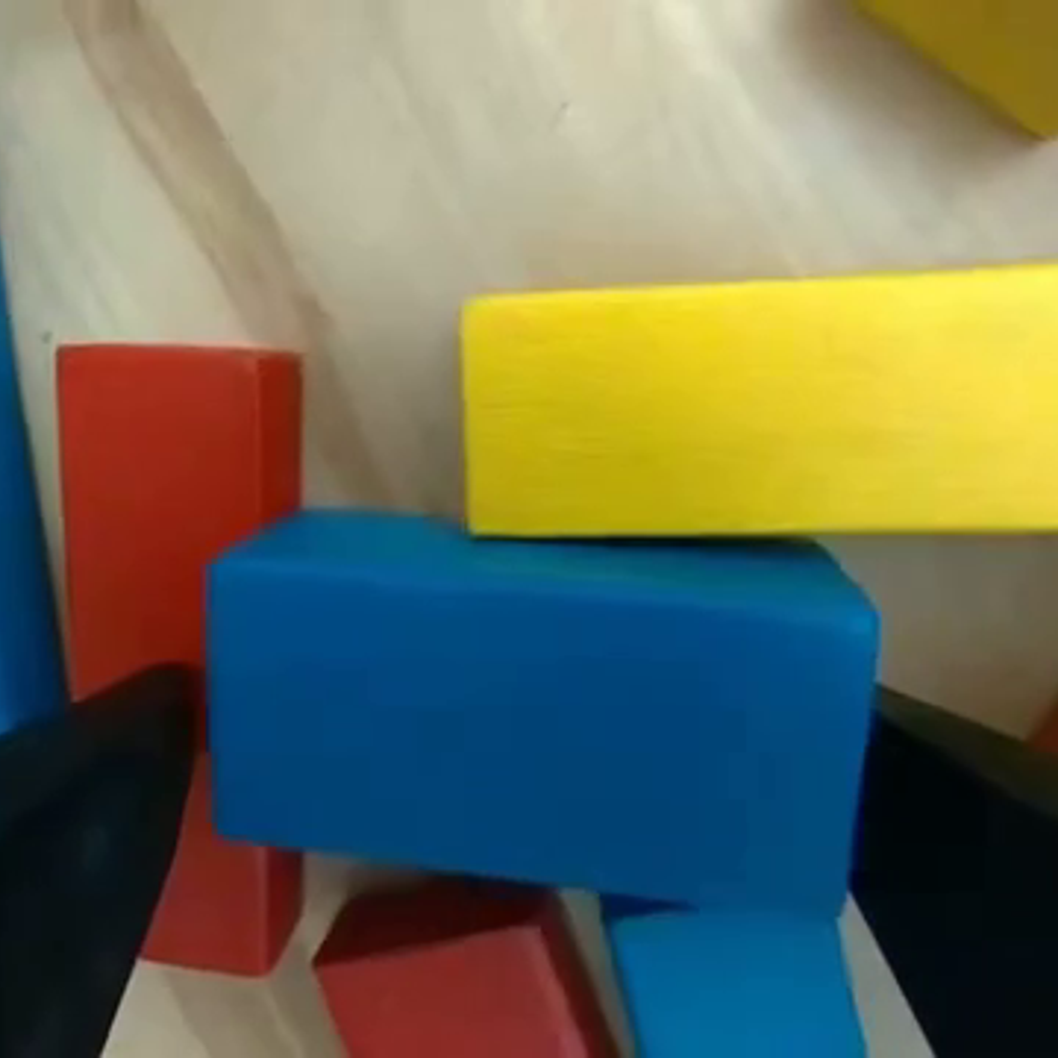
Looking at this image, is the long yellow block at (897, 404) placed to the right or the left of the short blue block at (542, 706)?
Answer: Right
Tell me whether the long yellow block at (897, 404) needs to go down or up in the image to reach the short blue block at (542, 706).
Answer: Down
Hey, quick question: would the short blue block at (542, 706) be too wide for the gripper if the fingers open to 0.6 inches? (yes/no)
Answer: Yes
